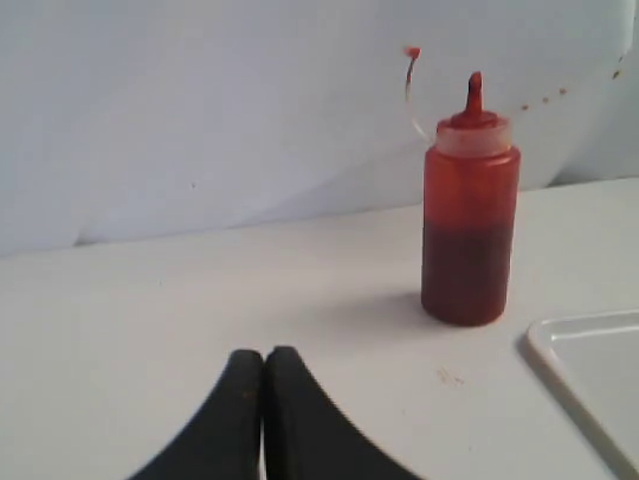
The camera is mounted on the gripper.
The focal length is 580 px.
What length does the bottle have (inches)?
roughly 7.9 inches

